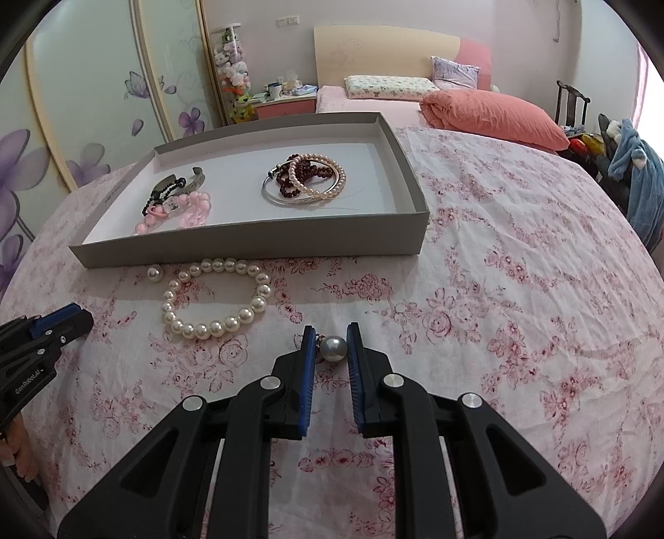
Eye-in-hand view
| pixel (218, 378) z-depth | 11.7 centimeters |
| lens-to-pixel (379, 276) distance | 15.3 centimeters |
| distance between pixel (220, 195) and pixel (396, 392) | 22.6 centimeters |
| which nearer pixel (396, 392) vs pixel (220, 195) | Pixel (396, 392) |
